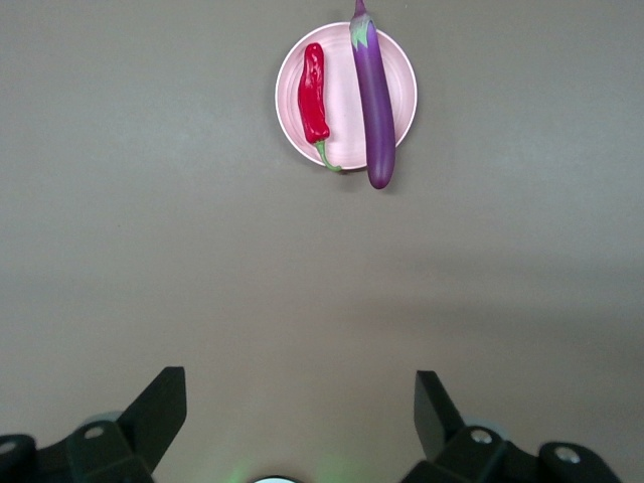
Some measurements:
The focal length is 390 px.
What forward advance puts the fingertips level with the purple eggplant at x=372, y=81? around 14.2 inches
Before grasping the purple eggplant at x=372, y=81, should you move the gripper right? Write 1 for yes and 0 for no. 1
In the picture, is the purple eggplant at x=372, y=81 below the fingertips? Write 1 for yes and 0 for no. 0
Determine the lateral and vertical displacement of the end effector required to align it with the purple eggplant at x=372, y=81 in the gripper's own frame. right: 2.8 inches; up: 9.6 inches
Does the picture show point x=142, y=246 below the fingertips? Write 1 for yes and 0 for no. 0
